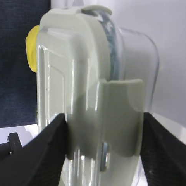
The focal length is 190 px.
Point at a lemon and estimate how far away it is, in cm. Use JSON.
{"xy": [32, 48], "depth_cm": 25.1}
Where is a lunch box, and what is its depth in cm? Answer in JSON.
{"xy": [88, 77], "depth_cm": 9.4}
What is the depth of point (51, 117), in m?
0.15
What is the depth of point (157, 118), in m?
0.14
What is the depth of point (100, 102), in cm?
9.0
